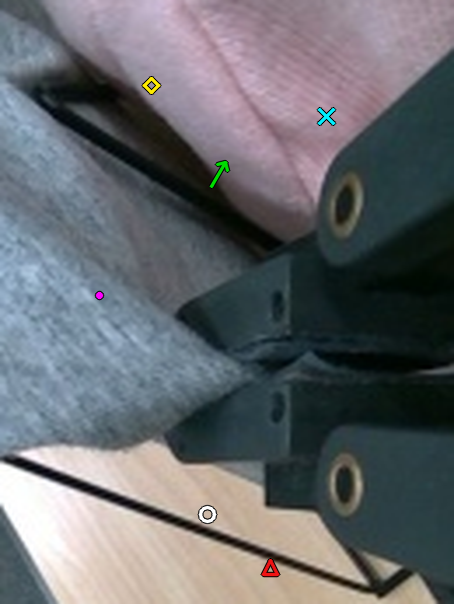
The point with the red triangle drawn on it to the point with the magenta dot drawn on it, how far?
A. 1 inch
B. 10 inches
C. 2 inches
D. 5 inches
B. 10 inches
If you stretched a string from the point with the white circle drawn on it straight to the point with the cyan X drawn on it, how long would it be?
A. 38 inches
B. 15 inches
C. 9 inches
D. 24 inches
C. 9 inches
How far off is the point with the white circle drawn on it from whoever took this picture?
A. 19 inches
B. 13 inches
B. 13 inches
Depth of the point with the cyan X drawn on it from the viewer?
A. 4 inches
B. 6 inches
B. 6 inches
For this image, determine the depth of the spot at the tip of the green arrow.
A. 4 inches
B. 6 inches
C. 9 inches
B. 6 inches
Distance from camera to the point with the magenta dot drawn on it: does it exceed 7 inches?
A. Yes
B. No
B. No
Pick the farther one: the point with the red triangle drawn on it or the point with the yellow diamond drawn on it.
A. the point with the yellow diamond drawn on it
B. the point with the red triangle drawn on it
B. the point with the red triangle drawn on it
